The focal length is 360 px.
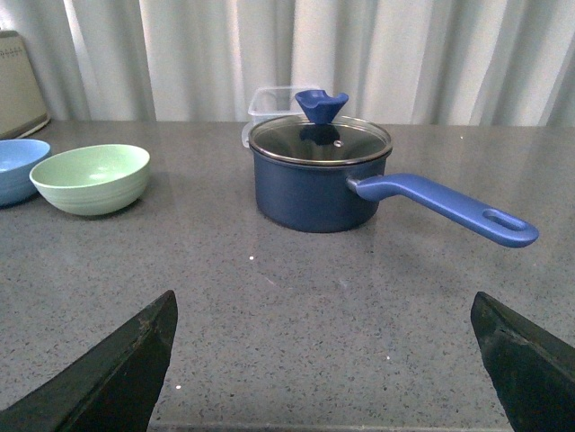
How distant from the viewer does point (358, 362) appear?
0.870ft

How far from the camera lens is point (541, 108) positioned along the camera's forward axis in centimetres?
75.1

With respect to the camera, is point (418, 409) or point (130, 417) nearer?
point (130, 417)

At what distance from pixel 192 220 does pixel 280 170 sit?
0.134 meters

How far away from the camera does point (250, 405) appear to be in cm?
23.8

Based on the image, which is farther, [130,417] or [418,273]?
[418,273]

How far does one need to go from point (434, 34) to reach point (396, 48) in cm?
7.5

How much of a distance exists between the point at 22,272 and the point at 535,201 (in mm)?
618

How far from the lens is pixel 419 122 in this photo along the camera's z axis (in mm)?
787

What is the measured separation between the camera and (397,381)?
0.252 m

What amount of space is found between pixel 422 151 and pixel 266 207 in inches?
14.08

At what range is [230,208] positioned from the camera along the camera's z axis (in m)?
0.463

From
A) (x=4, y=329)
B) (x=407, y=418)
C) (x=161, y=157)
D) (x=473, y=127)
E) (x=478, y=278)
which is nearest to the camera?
(x=407, y=418)

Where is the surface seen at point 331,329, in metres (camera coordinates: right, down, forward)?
(0.036, 0.089, 0.292)

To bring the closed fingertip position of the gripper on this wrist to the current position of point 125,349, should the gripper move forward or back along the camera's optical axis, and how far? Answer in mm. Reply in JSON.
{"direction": "back", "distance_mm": 26}

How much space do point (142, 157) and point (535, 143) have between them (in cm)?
69.3

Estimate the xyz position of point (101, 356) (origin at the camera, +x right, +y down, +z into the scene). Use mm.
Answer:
(-38, 28, 72)

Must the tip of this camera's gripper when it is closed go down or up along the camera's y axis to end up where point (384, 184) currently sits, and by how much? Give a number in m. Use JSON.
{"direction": "up", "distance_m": 0.056}

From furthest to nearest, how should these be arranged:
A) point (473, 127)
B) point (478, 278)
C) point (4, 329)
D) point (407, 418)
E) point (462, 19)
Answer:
point (473, 127)
point (462, 19)
point (478, 278)
point (4, 329)
point (407, 418)

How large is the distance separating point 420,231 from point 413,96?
1.458 ft

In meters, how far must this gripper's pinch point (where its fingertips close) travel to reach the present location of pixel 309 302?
0.224

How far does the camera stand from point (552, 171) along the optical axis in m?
0.564

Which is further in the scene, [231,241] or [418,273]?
[231,241]

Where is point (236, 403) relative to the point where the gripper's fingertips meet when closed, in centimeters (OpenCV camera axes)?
(-4.2, 10.1, 13.9)

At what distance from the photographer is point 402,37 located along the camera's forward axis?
0.693 metres

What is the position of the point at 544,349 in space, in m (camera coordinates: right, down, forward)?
(0.054, 0.027, 0.075)

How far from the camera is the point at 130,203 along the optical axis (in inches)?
17.83
